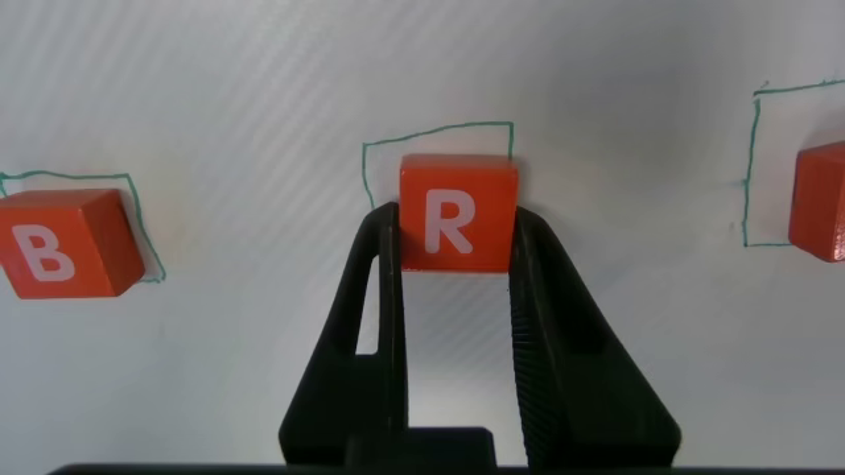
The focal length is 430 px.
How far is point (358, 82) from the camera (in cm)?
11.2
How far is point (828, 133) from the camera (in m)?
0.115
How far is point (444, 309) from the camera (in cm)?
14.0
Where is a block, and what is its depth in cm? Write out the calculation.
Location: (69, 250)
Edge pixels: (70, 191), (73, 298)
Apparent span = sqrt((73 - 70)^2 + (298 - 191)^2) = 107 px
Actual span: about 3.1 cm
Depth = focal length * actual span / apparent span = 430 * 3.1 / 107 = 12.5 cm
